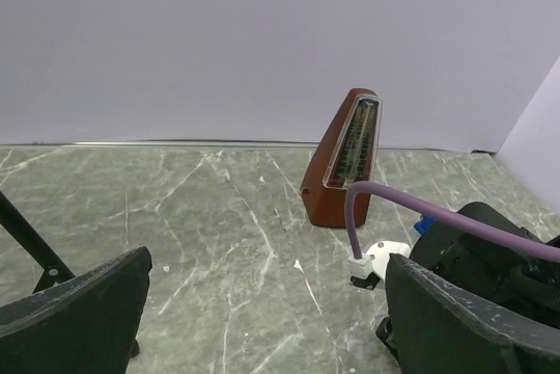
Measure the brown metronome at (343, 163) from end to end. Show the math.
Physical span ≈ 20.8 cm
Edges: (312, 222), (379, 98)
Apparent span = √((379 - 312)² + (222 - 98)²) = 141 px
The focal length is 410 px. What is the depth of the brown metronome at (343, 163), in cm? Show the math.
Distance from the camera = focal length × physical span / apparent span = 410 × 20.8 / 141 = 60.5 cm
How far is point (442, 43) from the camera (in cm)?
76.6
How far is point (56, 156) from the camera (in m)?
0.638
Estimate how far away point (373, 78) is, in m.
0.781
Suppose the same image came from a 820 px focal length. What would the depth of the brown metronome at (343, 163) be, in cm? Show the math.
Distance from the camera = focal length × physical span / apparent span = 820 × 20.8 / 141 = 121.0 cm
